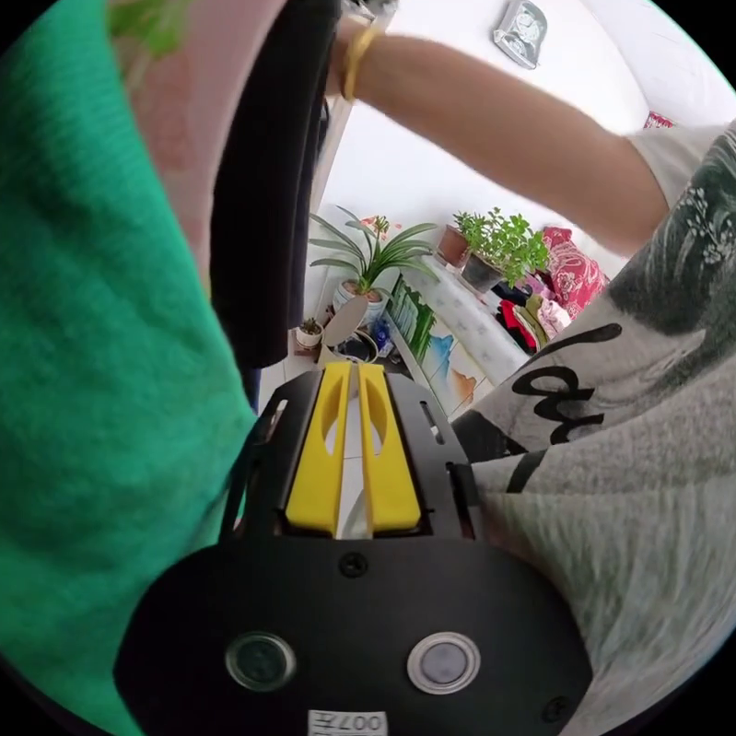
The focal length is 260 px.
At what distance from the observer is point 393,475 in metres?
0.074

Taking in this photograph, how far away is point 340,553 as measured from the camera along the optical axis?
4.9 centimetres

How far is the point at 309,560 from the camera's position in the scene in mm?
47

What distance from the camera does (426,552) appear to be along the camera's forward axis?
0.050 meters

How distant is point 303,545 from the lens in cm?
5.0

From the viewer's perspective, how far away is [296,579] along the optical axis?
0.043m

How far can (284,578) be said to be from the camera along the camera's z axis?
4.3 cm
